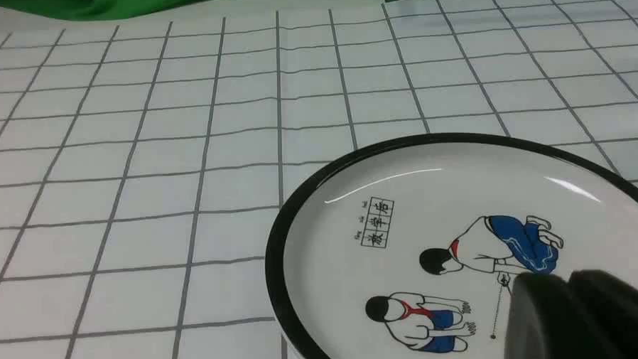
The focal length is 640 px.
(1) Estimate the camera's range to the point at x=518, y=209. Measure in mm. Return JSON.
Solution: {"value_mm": 331}
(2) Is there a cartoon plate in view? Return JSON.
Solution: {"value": true}
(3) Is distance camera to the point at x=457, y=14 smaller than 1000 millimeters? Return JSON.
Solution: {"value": true}
